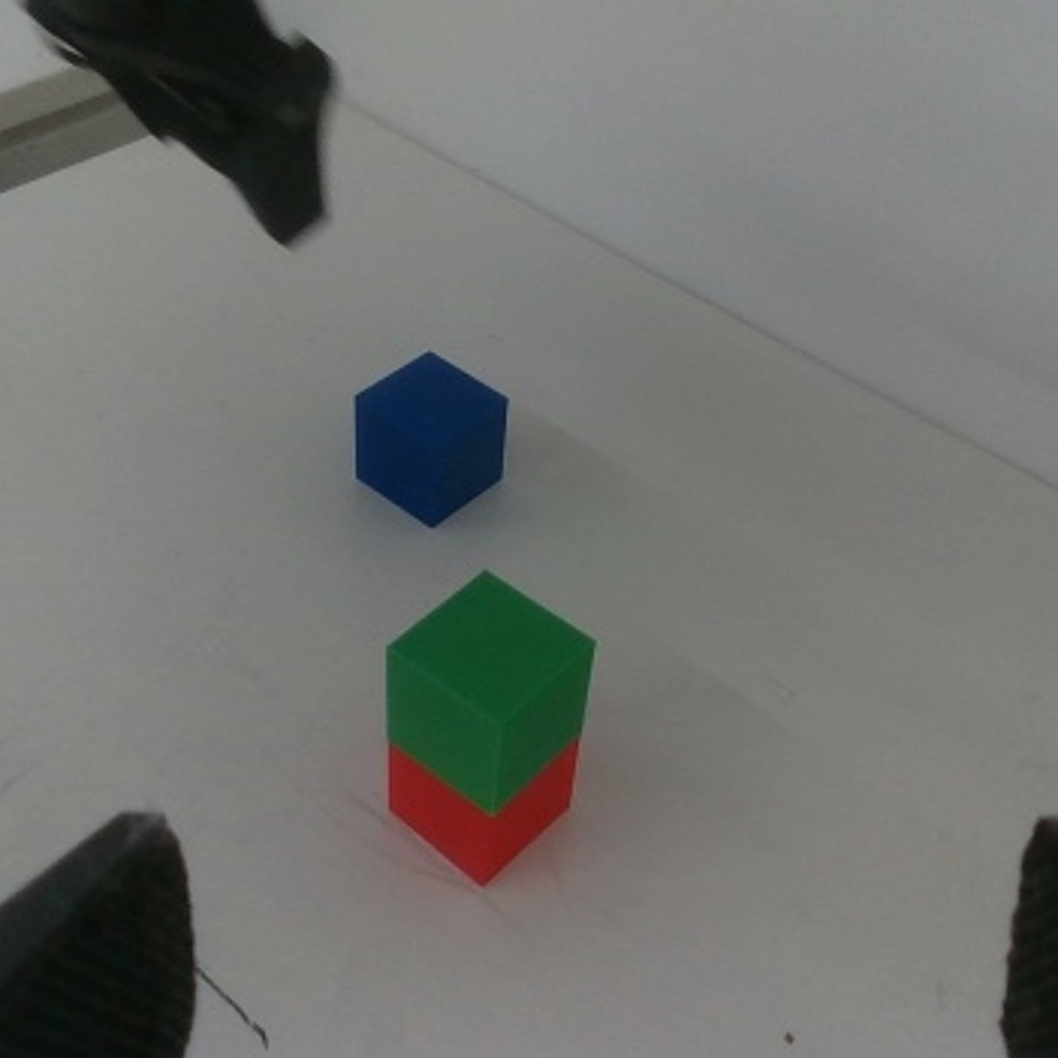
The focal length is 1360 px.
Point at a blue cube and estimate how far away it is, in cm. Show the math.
Position in the image: (432, 438)
Endpoints: (362, 392), (495, 480)
Size in the image = sqrt((495 - 362)^2 + (480 - 392)^2) = 159 px
Actual size: about 7.5 cm
Distance = focal length * actual size / size in the image = 1360 * 7.5 / 159 = 64.2 cm
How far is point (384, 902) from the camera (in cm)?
49.3
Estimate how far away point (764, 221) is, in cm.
73.1
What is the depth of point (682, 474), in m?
0.674
